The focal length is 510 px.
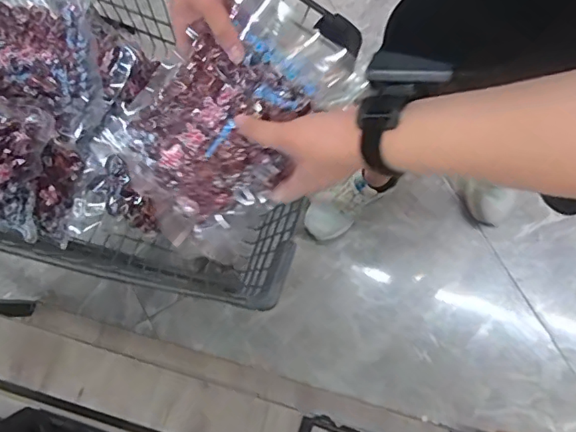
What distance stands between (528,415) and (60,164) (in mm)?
1166

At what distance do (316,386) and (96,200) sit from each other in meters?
0.671

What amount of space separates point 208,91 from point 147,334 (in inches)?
32.00

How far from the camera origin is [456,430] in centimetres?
120.2

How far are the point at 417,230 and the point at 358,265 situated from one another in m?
0.176

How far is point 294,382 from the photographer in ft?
3.751

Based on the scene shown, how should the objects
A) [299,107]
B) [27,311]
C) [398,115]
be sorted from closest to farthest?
[398,115]
[299,107]
[27,311]

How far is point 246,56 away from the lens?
49.5 cm

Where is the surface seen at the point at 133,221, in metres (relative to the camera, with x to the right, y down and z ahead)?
(-0.229, 0.008, 0.734)

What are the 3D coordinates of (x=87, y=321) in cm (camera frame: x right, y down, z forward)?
(-44.8, 23.6, 110.4)

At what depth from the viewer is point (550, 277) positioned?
131.7 cm

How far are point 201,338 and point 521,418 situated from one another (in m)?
0.761

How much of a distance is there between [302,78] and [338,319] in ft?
2.708

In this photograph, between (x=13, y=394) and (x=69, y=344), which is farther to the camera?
(x=69, y=344)

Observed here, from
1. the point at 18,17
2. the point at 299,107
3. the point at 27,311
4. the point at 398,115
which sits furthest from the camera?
the point at 27,311

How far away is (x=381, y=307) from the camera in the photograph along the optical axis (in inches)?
49.09

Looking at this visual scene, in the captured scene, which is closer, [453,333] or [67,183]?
[67,183]

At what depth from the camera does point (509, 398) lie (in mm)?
1254

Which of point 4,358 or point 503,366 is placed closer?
point 4,358

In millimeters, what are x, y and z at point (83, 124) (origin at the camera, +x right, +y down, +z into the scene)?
(-300, -134, 716)

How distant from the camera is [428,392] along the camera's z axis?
1218 mm

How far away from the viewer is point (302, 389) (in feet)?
3.755

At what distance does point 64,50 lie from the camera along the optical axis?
693mm
